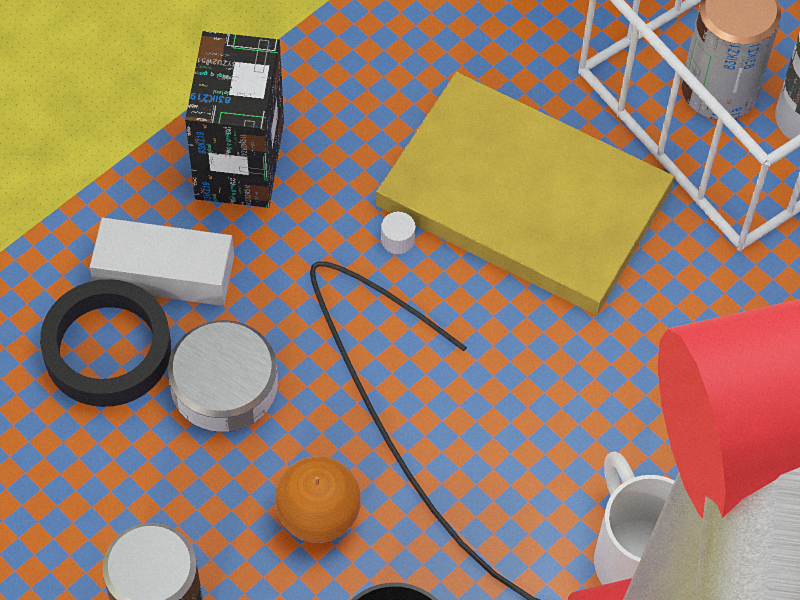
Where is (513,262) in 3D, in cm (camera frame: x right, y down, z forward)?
(9.2, -3.0, 180.4)

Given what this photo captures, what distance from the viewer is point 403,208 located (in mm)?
1827

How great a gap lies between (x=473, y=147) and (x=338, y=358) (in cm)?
21.6

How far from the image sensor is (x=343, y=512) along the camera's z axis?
166.7 centimetres

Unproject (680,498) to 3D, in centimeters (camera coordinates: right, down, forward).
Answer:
(15.1, 10.7, 119.8)

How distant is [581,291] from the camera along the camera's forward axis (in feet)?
5.865

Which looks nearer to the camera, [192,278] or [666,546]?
[666,546]

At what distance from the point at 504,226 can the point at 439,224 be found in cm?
5.3

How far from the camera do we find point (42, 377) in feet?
5.805

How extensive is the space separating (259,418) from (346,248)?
0.559ft

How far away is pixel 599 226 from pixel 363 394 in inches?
9.46

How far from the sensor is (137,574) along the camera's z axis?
61.55 inches

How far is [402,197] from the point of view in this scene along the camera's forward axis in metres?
1.826

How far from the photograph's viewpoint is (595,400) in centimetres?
176.9

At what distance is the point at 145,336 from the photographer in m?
1.788

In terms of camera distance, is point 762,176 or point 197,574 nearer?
point 197,574

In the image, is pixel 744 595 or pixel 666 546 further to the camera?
pixel 666 546

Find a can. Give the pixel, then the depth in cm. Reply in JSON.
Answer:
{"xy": [731, 53], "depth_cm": 180.3}
